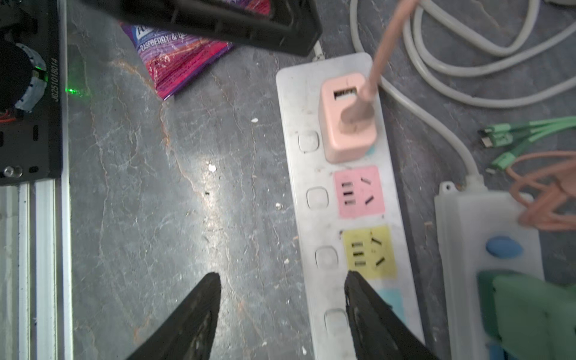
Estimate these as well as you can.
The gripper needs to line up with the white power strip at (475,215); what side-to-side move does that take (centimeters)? 13.8 cm to the right
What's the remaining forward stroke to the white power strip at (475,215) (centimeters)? Approximately 5.7 cm
